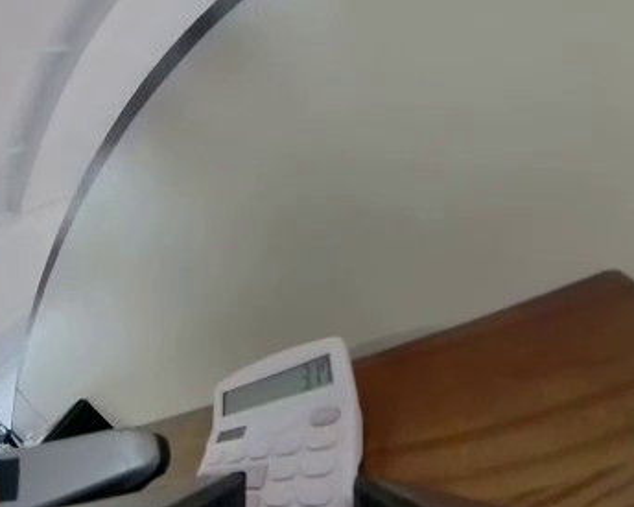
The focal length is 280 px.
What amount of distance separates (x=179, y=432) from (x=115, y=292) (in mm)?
181

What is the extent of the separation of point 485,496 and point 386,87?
0.655 feet

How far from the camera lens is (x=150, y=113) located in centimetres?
17.9

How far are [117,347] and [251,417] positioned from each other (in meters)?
0.25

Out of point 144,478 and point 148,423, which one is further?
point 148,423

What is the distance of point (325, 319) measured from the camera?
0.675 ft

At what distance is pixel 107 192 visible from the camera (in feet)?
0.68

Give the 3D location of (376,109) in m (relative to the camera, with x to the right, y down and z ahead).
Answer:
(0.033, -0.081, 0.155)

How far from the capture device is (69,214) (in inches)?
8.89

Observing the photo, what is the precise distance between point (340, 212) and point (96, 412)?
1.823 feet

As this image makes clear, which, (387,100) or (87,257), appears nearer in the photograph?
(387,100)

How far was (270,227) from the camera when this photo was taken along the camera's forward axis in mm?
191

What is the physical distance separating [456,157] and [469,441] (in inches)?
5.82

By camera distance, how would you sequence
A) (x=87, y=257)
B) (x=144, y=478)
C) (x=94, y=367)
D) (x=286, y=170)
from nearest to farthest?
1. (x=144, y=478)
2. (x=286, y=170)
3. (x=87, y=257)
4. (x=94, y=367)

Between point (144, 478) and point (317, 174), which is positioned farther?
point (317, 174)

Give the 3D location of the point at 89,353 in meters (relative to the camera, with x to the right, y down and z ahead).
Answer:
(-0.322, 0.121, 0.303)

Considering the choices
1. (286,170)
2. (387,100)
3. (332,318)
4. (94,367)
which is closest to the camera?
(387,100)

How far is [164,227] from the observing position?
0.21 metres

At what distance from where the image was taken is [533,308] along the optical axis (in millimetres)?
153

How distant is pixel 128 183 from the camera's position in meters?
0.20

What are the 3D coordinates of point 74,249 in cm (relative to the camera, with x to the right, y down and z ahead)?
(-25.1, -2.0, 24.0)

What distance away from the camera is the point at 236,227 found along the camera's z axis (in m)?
0.20

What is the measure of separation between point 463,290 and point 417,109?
113 millimetres
